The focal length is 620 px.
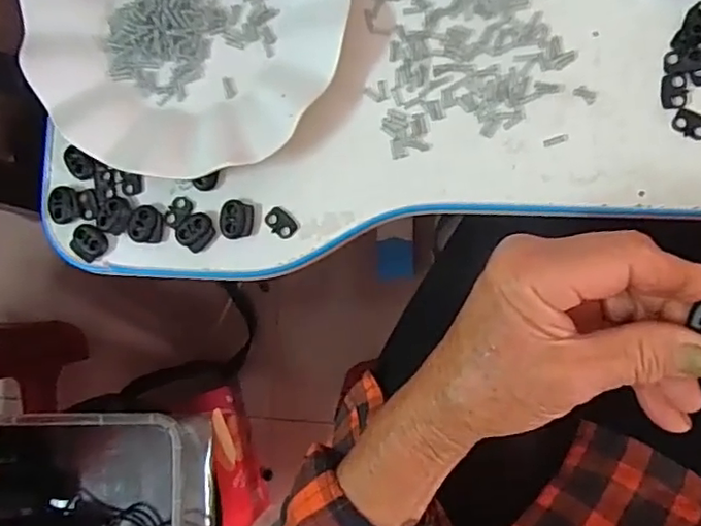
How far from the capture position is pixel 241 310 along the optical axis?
1054mm

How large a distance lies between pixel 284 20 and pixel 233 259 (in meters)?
0.141

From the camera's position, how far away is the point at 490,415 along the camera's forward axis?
25.8 cm

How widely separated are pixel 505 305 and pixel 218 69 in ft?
0.728

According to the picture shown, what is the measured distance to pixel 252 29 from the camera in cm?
36.1

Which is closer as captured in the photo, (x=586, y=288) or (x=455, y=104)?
(x=586, y=288)

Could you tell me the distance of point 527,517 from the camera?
1.332ft

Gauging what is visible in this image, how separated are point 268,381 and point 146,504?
373mm

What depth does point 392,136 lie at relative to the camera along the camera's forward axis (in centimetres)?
34.7

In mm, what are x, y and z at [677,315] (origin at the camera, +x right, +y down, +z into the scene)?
(133, 21, 251)

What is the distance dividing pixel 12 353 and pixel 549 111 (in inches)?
36.80

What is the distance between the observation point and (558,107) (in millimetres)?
335

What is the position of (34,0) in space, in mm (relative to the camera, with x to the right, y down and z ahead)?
(-184, -153, 364)

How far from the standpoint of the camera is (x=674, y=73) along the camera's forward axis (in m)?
0.327

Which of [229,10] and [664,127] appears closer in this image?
[664,127]

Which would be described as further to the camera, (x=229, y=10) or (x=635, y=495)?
(x=635, y=495)

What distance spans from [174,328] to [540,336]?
930 millimetres

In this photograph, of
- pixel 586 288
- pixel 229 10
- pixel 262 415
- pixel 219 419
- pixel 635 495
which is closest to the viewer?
pixel 586 288

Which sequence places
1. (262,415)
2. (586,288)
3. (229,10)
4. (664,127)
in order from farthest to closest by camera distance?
(262,415) > (229,10) > (664,127) > (586,288)

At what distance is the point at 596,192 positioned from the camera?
13.04 inches

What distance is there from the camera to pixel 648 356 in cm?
24.2

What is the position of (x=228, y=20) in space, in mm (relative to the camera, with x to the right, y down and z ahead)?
(-71, -142, 364)
